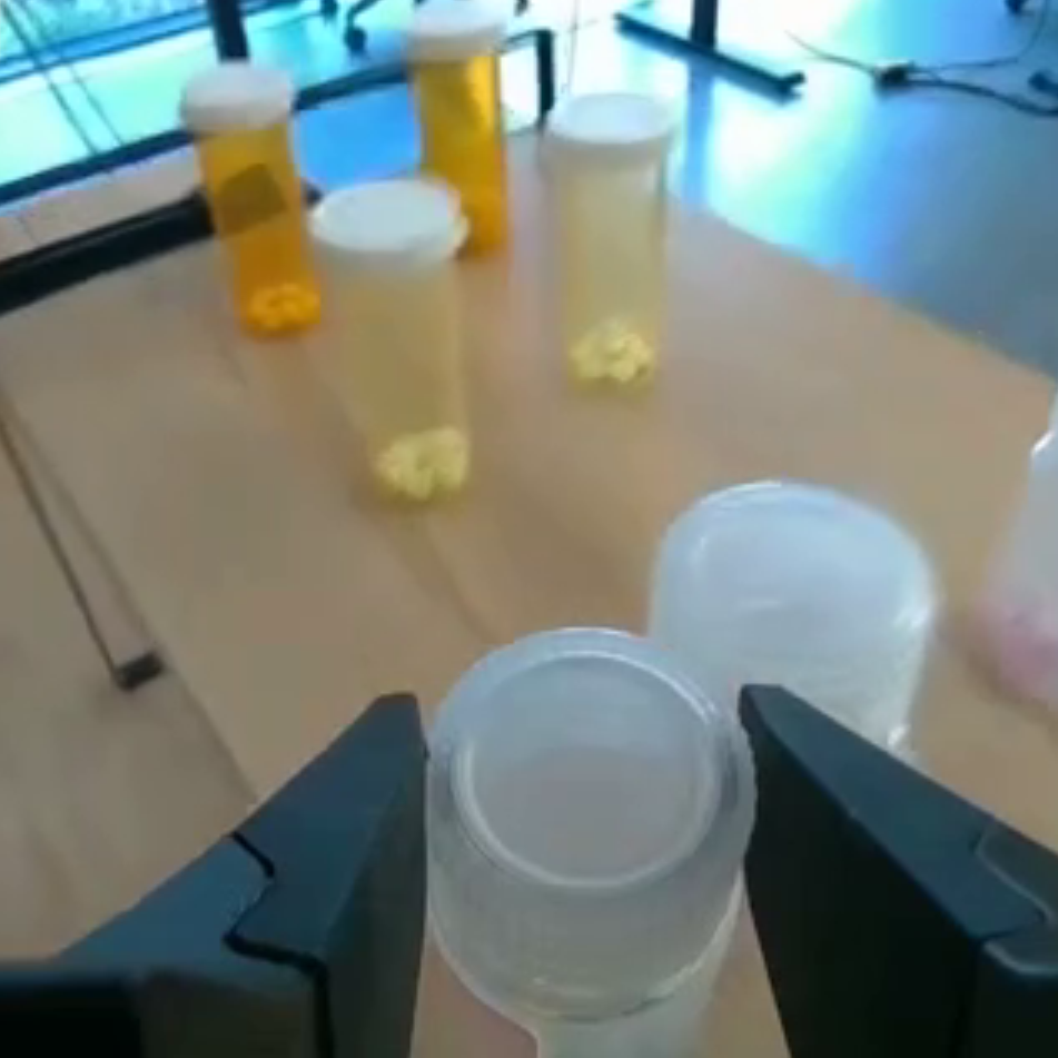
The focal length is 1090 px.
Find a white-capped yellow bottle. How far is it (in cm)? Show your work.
Position in the image: (235, 101)
Edges: (232, 66), (266, 334)
Span in pixels = √((266 − 232)² + (334 − 66)²) = 270 px
True span ≈ 6.3 cm
Depth = focal length × true span / span in pixels = 1090 × 6.3 / 270 = 25.4 cm
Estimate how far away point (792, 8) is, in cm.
321.3
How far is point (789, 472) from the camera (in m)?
0.226
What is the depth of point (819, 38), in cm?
303.3
